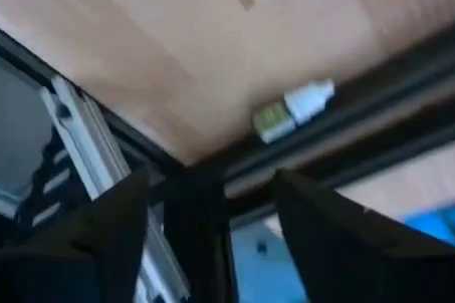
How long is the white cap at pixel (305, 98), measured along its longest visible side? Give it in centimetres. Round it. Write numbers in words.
Three centimetres.
